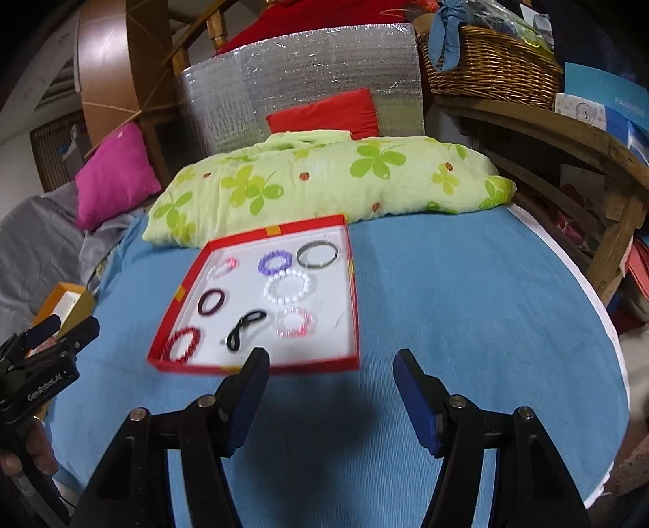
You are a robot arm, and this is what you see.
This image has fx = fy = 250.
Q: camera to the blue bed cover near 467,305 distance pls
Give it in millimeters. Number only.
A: 270
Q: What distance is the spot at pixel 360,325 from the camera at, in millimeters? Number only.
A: 276
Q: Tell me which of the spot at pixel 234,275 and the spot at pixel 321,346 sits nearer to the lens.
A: spot at pixel 321,346
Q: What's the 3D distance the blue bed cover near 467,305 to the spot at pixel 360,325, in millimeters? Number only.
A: 135
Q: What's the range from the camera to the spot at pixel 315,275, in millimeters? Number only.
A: 344
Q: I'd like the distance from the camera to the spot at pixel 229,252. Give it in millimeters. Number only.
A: 436
